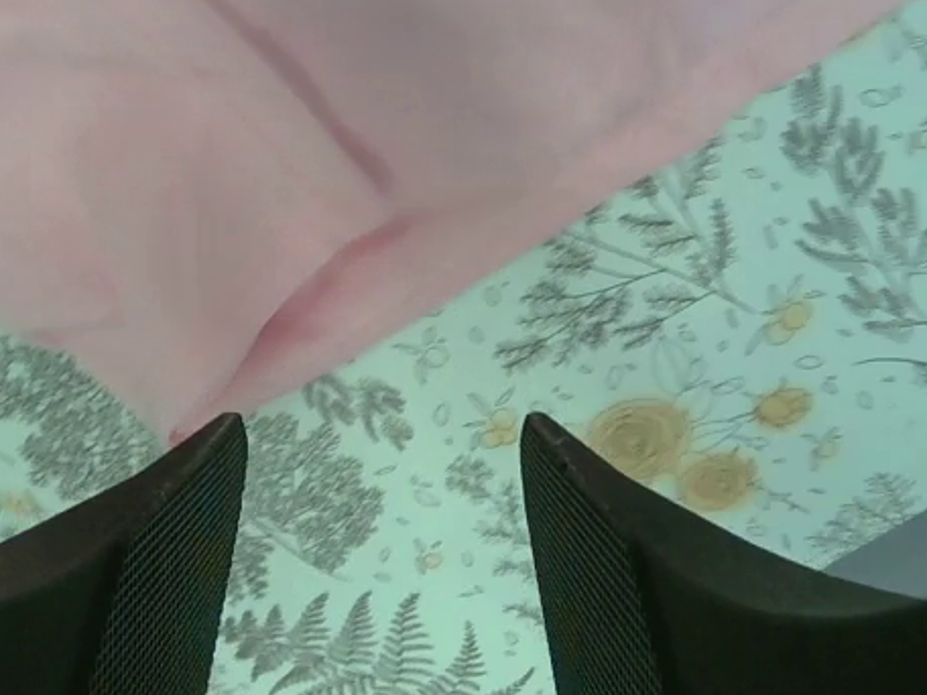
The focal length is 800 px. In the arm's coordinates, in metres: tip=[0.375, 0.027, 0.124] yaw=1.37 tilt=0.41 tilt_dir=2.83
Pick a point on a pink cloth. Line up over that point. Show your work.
Pink cloth: at (200, 102)
Where the gripper would land: (369, 222)
Gap right in the image ≈ -0.050 m
Gap up in the image ≈ 0.038 m
Image right, in the arm's axes = (cos(yaw), sin(yaw)) = (cos(1.37), sin(1.37)) = (0.199, 0.980)
Image up, in the arm's axes = (-sin(yaw), cos(yaw)) = (-0.980, 0.199)
Move = gap right × image right + gap up × image up = -0.050 × (0.199, 0.980) + 0.038 × (-0.980, 0.199) = (-0.047, -0.041) m
Goal = tip + move = (0.375, 0.027) + (-0.047, -0.041) = (0.328, -0.014) m
Length of the move = √((-0.047)² + (-0.041)²) = 0.062 m
Lined up before the move (within 0.02 m)? 0.062 ≥ 0.02, so no
